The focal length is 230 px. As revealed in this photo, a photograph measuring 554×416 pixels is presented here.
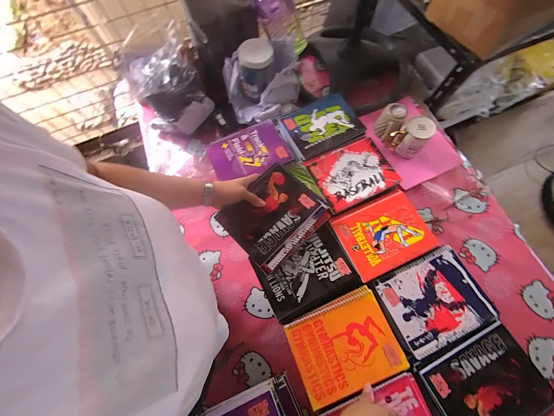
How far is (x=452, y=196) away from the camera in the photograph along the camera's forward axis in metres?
0.66

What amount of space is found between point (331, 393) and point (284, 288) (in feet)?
0.68

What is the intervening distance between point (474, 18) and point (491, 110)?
0.46 meters

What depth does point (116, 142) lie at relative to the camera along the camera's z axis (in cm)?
97.8

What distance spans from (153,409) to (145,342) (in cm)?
4.9

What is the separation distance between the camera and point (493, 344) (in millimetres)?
459

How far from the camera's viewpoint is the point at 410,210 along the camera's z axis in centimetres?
55.9

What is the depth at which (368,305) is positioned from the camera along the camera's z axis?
485 millimetres

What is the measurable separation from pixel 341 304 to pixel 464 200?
1.570 feet

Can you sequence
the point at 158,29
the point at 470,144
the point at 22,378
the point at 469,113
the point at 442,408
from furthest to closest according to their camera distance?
the point at 470,144 > the point at 469,113 > the point at 158,29 > the point at 442,408 > the point at 22,378

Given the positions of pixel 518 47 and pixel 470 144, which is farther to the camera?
pixel 470 144

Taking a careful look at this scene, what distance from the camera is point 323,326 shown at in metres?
0.48

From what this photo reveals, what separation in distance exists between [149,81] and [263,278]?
56.5 cm

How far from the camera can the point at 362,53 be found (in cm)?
74.6

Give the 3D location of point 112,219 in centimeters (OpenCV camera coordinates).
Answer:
(-16.7, 1.2, 23.7)

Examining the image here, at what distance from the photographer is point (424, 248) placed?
0.53 m

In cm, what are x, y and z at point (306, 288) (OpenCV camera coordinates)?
(6.4, 17.5, 50.7)

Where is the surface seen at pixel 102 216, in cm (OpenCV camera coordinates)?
(-17.2, 0.8, 23.1)

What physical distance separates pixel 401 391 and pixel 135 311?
1.617ft

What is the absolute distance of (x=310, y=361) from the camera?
0.46 m

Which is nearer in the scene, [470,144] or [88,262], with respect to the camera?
[88,262]

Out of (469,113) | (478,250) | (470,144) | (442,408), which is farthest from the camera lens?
(470,144)
